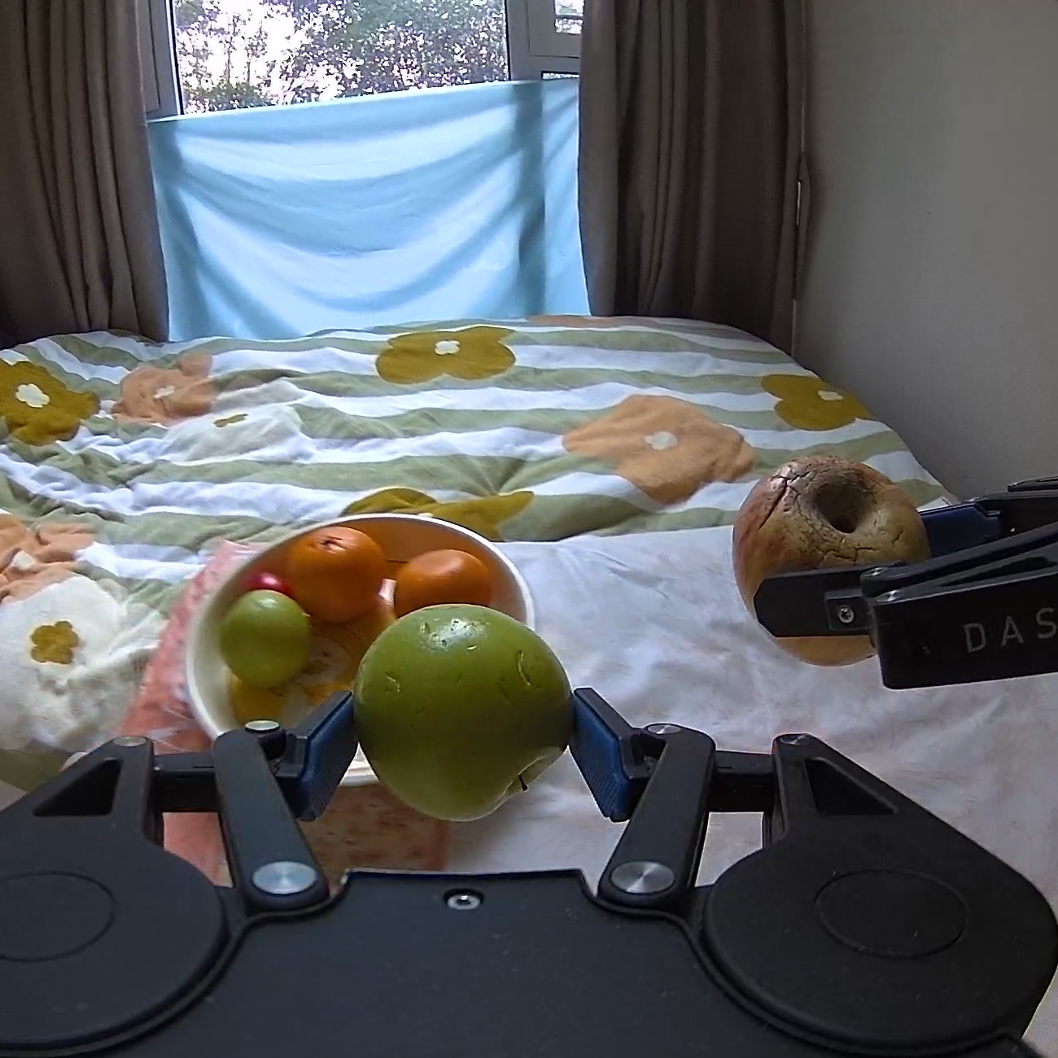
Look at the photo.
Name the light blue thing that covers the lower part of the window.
a sheet of fabric
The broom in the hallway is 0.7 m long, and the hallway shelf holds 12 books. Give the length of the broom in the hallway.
The broom in the hallway is 0.7 m long.
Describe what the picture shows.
A black gripper holds a green fruit in front of a bowl of fruit on a bed with floral, striped bedding, while another gripper on the right holds a wrinkled, cracked fruit.
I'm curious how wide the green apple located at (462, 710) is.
48 mm.
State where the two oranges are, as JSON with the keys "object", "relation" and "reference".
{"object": "two oranges", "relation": "in", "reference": "bowl"}
